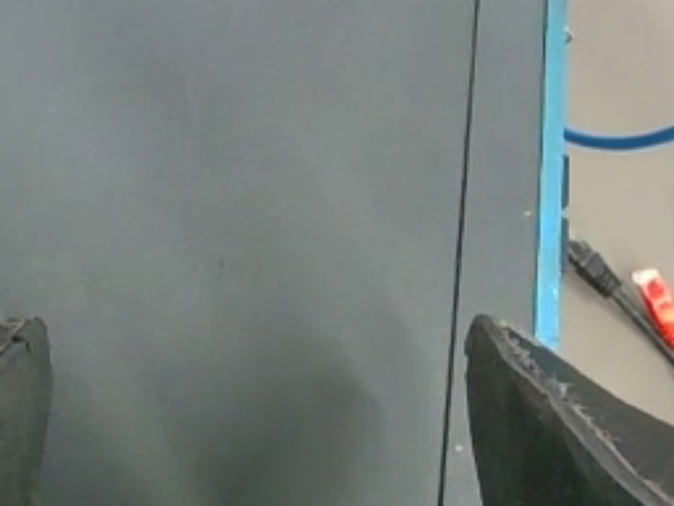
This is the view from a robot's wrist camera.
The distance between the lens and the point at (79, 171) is 0.163 metres.
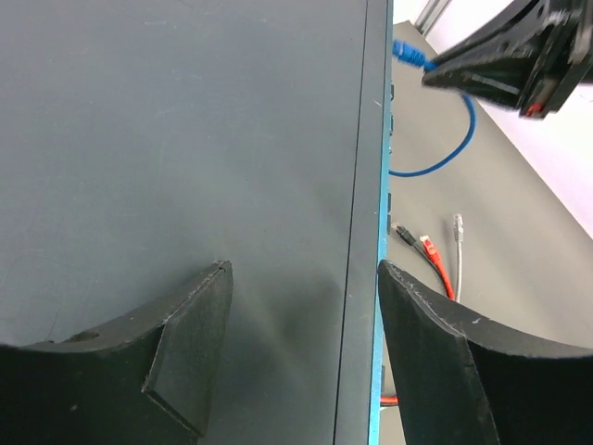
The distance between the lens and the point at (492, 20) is 0.260 metres.
